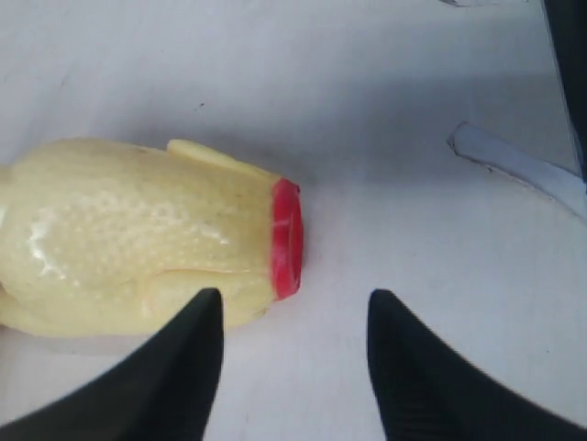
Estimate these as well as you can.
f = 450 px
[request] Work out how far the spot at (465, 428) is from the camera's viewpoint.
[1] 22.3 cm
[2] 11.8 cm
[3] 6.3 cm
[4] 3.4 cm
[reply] 3
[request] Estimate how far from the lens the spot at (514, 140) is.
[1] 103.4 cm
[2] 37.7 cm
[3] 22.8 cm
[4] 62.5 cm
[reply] 3
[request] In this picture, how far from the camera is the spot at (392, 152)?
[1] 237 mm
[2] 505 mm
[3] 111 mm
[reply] 1
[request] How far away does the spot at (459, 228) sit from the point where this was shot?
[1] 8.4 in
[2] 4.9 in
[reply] 1
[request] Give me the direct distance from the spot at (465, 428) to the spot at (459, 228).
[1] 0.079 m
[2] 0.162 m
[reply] 2
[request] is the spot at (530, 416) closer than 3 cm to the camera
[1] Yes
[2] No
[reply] 2
